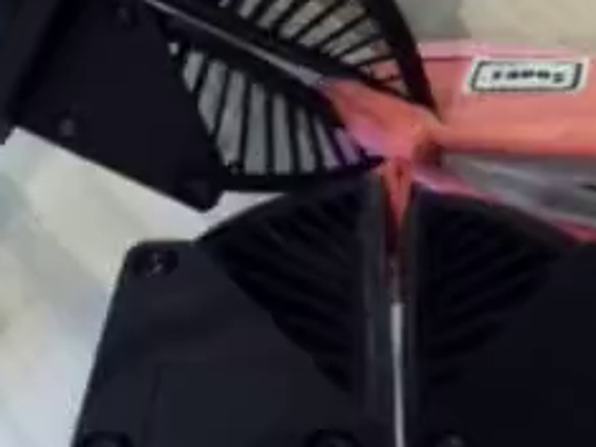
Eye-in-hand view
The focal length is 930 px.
1. Can you tell how far the surface at (21,49) is from the camera? (Unit: cm) Just the number.
21.3
2. Farther one, the surface at (138,72) or the surface at (59,336)?
surface at (59,336)
3. How far is the surface at (125,90) from me, looking through this camera? (Unit: cm) Just the number.
22.5
4. Not the pixel distance, the real one: how far is the surface at (102,214) from the surface at (138,72)? (Unit: cm) Just the number.
15.6
5. How far would I have to move to get from the surface at (244,46) to the surface at (39,107) in a straight line? (Unit: cm) Just the number.
5.2
6. How much distance separates the camera from the surface at (102,214)? (Unit: cm) Just the number.
37.3
